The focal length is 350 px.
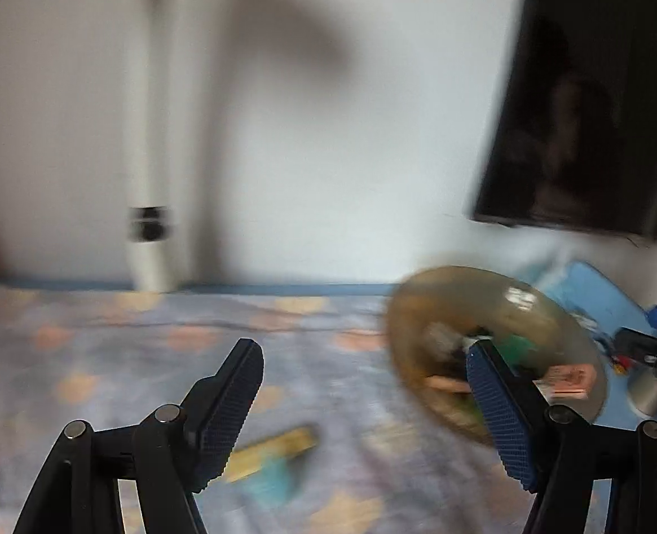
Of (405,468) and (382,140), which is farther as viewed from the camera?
(382,140)

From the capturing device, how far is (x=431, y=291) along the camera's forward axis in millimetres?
417

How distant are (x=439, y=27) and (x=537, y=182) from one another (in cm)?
21.5

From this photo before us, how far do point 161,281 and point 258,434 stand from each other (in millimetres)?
182

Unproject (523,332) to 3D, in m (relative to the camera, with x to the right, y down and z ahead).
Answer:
(0.259, 0.092, 0.408)

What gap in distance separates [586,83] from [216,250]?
495 millimetres

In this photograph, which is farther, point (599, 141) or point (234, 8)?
point (599, 141)

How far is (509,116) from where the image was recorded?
29.0 cm

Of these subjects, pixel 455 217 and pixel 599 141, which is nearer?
pixel 599 141

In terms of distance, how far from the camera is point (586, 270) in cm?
49.3

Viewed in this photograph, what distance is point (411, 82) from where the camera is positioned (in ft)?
1.149

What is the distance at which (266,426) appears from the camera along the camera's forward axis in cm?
28.8

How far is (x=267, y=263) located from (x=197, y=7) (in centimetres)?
32.3

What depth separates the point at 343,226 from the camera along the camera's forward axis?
1.449ft

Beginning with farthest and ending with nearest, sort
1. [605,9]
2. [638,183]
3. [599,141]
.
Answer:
1. [638,183]
2. [599,141]
3. [605,9]

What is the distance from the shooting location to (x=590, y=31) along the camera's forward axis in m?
0.235

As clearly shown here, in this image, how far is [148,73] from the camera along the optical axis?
0.228 m

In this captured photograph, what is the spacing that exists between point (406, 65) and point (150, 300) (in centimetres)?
38.1

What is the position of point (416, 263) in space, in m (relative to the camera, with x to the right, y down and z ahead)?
(0.128, -0.005, 0.495)

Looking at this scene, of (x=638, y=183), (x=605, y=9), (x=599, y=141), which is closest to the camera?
(x=605, y=9)

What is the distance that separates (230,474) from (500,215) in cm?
37.2

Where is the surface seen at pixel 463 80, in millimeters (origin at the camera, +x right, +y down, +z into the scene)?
(161, -228, 355)

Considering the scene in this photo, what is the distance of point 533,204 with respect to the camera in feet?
1.156
